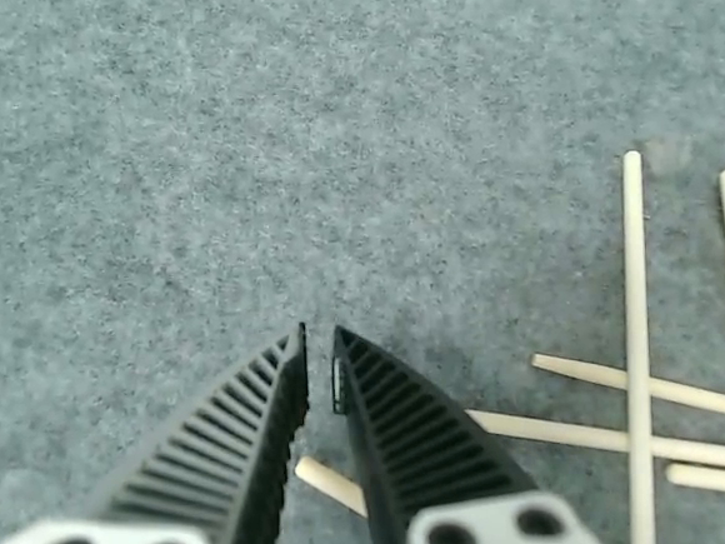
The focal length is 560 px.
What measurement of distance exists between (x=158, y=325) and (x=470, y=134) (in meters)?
0.122

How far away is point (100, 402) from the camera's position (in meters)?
0.167

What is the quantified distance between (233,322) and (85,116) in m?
0.093

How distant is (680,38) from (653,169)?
0.204 feet

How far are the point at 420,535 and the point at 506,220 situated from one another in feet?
0.427

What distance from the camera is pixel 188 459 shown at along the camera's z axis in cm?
9.2

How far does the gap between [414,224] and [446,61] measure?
6.6 cm

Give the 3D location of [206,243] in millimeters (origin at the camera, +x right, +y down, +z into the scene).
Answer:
(-51, -9, 185)

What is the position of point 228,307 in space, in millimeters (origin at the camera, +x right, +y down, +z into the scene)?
(-42, 11, 178)

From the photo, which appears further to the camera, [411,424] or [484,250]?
[484,250]

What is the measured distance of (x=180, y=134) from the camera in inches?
7.79

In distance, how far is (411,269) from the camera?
0.184 m

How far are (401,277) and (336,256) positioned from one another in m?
0.022

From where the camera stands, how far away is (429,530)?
7.5cm

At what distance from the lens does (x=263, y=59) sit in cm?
20.5

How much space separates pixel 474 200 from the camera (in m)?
0.189

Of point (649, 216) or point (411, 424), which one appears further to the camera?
point (649, 216)

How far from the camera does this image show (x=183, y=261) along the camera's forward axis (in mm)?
183

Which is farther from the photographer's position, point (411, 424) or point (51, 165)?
point (51, 165)

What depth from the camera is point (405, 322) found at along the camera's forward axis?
0.585ft

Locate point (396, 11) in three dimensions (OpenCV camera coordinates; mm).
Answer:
(13, -98, 216)
